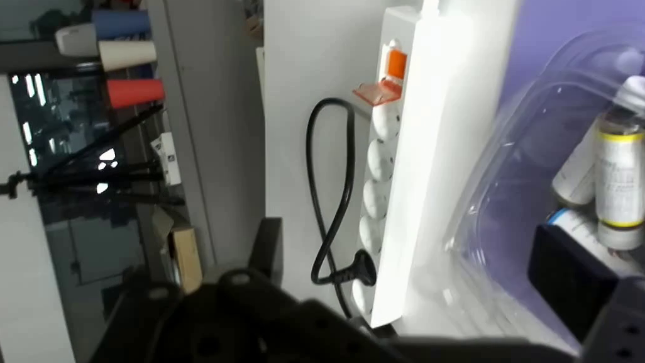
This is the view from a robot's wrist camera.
### For this image, determine the depth of the lid at pixel [483, 307]. [cm] Round it.
Looks like 40 cm.

### For this image, determine the depth of the spot at [454, 232]. [cm] Round it.
Looks like 42 cm.

### For this image, determine the depth of the spot at [55, 80]. [cm] Round it.
Looks like 202 cm.

